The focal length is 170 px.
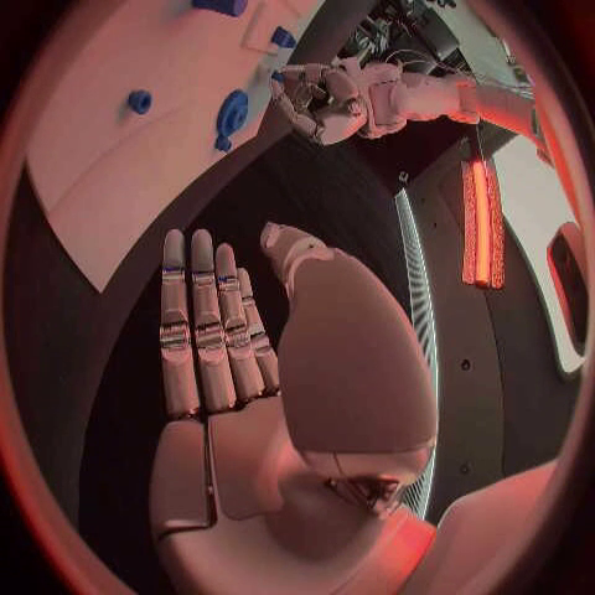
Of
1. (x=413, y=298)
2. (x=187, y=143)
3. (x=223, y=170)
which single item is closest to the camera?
(x=187, y=143)

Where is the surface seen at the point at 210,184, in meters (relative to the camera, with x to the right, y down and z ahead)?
(-0.173, -0.185, 0.290)

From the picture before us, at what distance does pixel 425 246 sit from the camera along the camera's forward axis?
67.54 inches

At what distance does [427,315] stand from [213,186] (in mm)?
2016

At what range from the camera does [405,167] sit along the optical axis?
84.20 inches

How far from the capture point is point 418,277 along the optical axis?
171.0 centimetres

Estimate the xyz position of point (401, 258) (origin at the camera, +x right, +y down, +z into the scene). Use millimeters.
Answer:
(1376, -389, 1872)

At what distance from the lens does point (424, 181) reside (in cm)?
194.8

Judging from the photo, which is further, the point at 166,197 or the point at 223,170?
the point at 223,170

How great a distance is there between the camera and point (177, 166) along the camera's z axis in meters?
0.153

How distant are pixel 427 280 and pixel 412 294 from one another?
0.227 metres

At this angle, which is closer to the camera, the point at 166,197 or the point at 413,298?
the point at 166,197

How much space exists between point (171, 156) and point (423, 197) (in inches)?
116.17

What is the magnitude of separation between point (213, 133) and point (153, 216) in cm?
12.4

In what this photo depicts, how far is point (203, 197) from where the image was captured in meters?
0.295

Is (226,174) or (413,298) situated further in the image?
(413,298)

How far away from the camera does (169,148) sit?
121 millimetres

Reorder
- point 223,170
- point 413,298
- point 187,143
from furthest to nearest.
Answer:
point 413,298
point 223,170
point 187,143

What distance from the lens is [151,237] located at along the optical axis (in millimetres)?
188

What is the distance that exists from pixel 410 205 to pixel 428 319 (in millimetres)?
1566

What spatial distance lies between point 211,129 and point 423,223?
2.604 m

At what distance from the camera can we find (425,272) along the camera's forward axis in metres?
1.631

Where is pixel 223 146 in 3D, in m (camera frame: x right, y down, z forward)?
(-0.109, -0.185, 0.206)
